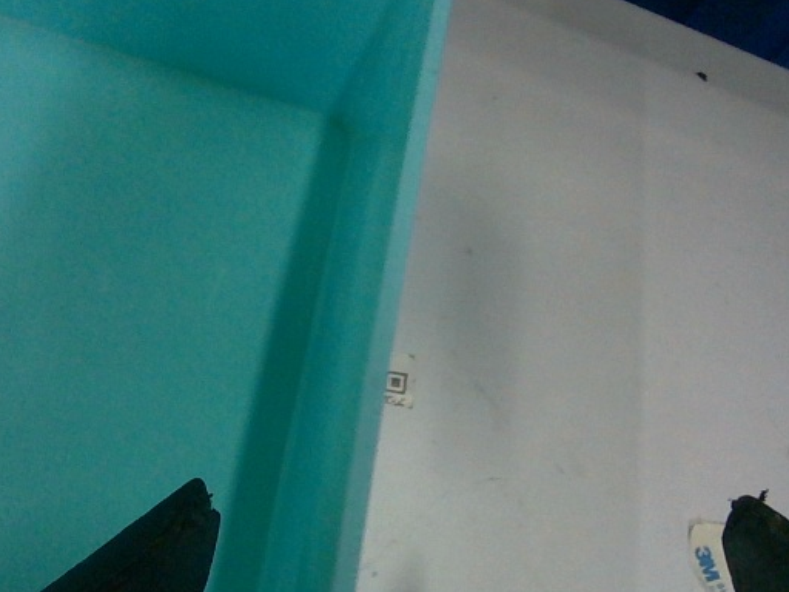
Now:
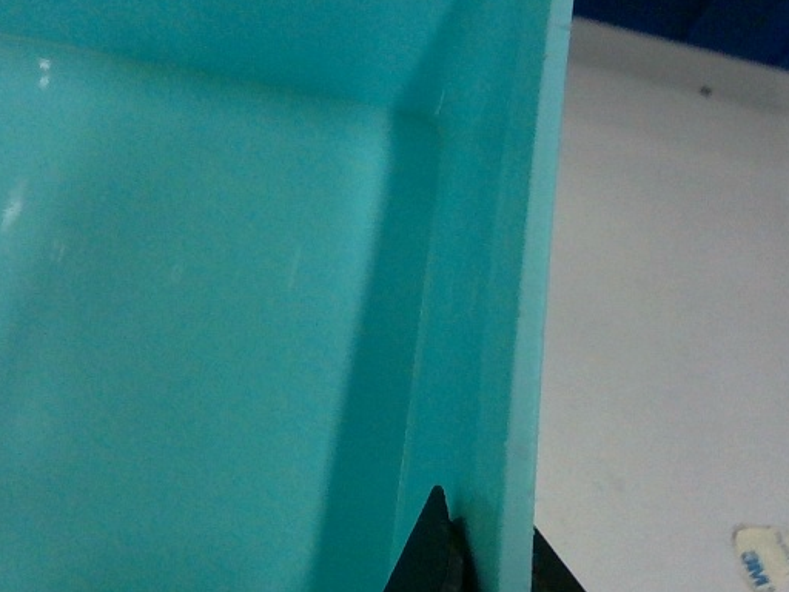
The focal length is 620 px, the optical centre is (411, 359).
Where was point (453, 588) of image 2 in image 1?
on the gripper
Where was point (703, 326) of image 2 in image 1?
[678, 316]
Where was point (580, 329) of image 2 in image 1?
[556, 308]
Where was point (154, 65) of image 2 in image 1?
out of view
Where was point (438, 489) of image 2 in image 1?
on the gripper
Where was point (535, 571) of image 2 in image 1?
on the gripper
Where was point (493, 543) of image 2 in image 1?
on the gripper
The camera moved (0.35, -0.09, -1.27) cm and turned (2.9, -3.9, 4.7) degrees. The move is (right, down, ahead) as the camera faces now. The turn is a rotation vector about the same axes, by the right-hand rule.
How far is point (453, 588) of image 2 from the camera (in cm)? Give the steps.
Match in image 1: it moves with the camera, so can't triangulate
Depth ≈ 7.3 cm
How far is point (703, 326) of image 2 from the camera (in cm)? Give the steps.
Match in image 1: (678, 316)
Lens distortion: small
Corrected for the turn = (678, 316) rotated by (-2.9, 3.9, -4.7) degrees = (725, 322)
Disparity in x = 725 - 703 = 22 px
Pixels from centre = 725 - 411 = 314 px
Depth = (focal length · move right - pixels from centre · move ahead) / disparity = (620 · 0.35 - 314 · (-1.27)) / 22 = (217 - (-398.78)) / 22 = 615.78 / 22 = 28.0 cm
